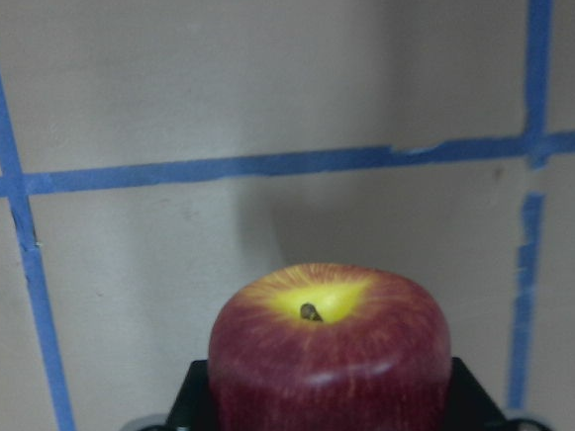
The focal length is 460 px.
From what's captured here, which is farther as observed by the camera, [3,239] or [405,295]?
[3,239]

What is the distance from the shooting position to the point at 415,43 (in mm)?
196

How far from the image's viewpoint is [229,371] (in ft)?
0.422

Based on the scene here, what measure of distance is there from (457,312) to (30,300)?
0.707 feet

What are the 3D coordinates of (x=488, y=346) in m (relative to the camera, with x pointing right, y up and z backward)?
(0.102, -0.067, -0.233)

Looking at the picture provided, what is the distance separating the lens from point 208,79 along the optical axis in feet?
0.665

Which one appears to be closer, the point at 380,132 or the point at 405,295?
the point at 405,295

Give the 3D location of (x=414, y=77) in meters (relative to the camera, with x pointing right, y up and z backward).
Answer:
(0.055, 0.060, -0.200)

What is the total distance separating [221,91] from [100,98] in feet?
0.180

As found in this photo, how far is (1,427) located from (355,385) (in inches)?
9.24

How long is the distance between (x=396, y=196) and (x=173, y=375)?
14.8 centimetres

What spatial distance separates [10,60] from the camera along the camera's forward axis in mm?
203

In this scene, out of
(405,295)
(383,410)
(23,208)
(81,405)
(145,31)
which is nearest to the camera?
(383,410)

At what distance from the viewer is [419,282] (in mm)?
225

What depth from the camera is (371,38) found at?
19.6 centimetres

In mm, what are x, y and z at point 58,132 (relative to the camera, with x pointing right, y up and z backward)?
(-105, 38, -211)

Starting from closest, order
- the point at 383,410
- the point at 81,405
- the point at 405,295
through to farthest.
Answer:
the point at 383,410, the point at 405,295, the point at 81,405

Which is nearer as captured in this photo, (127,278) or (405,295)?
(405,295)

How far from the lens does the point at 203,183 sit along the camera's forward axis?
21.5 cm

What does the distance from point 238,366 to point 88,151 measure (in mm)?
136

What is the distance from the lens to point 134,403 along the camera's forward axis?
0.815 feet

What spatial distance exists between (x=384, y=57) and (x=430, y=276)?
105mm

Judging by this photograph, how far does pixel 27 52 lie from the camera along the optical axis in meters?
0.202
